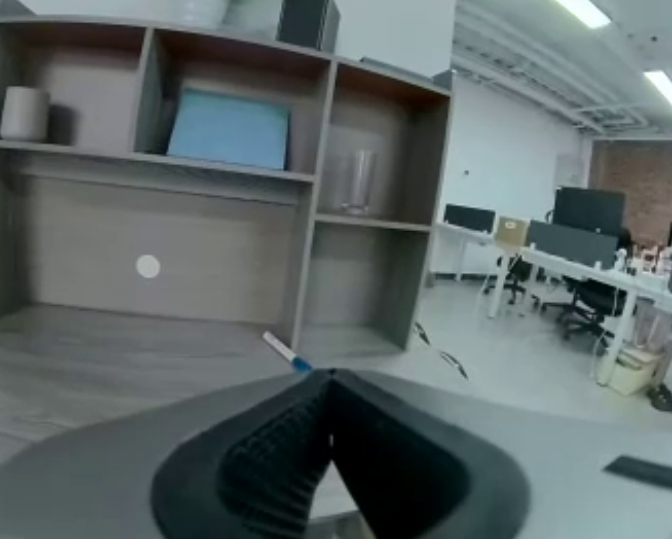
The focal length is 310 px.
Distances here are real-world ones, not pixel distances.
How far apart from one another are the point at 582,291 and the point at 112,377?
3329 mm

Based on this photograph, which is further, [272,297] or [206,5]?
[272,297]

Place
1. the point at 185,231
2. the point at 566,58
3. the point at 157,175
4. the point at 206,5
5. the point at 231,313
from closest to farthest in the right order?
the point at 206,5 < the point at 157,175 < the point at 185,231 < the point at 231,313 < the point at 566,58

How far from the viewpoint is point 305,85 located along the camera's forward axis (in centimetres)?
56.4

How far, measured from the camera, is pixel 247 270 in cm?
65.3

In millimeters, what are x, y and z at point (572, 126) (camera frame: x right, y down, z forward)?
(3702, -2094, 3804)

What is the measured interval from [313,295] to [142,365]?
38.2 centimetres

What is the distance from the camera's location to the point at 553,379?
6.152 ft

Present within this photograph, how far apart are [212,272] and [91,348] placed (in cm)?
27.7

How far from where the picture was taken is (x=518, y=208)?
3.887 metres

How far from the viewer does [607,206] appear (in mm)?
1871

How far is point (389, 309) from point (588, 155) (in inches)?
220.36

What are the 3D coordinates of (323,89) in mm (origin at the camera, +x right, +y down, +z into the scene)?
(-21, -314, 485)

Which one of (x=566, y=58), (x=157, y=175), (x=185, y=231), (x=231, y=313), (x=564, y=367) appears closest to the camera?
(x=157, y=175)

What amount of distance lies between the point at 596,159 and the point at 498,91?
239.7 cm

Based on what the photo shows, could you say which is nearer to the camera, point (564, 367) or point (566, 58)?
point (564, 367)

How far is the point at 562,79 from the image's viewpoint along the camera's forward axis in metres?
2.868

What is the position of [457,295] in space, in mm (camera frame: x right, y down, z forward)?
(1392, 316, 3472)

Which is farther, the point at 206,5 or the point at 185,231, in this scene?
the point at 185,231

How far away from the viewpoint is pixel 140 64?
360mm

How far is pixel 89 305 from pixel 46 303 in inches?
4.17

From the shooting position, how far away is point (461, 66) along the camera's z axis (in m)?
2.977

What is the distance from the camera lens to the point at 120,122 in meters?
0.484
